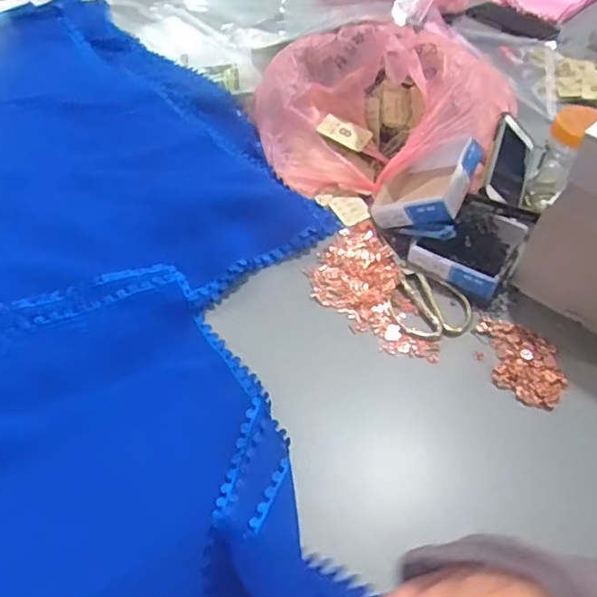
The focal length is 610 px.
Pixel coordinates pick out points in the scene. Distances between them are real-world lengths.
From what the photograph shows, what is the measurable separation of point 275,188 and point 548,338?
13.36 inches

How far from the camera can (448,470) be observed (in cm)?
55.9

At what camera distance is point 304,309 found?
2.067 ft

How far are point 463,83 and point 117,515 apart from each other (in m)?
0.59

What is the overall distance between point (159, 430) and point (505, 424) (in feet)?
1.03

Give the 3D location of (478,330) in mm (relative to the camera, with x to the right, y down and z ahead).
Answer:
(181, 32, 614)

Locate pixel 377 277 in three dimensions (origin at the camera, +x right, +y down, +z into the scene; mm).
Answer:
(84, -22, 650)

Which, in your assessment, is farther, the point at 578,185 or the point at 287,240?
the point at 287,240

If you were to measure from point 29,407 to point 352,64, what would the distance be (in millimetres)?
527

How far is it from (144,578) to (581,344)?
1.503 ft

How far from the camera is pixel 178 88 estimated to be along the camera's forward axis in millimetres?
826

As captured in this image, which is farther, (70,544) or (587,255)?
(587,255)

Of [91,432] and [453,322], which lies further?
[453,322]

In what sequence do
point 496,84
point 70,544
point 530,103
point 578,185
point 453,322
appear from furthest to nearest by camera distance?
point 530,103 > point 496,84 > point 453,322 > point 578,185 > point 70,544

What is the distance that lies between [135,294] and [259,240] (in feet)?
0.49

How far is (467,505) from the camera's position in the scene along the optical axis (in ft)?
1.78

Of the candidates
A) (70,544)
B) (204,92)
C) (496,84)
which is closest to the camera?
(70,544)

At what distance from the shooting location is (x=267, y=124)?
762 mm

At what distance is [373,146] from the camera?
75.2cm

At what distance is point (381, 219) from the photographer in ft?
2.26

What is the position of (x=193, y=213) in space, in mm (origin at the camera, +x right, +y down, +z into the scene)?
(-115, -94, 670)

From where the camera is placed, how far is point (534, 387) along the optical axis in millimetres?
571

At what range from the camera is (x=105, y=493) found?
522mm
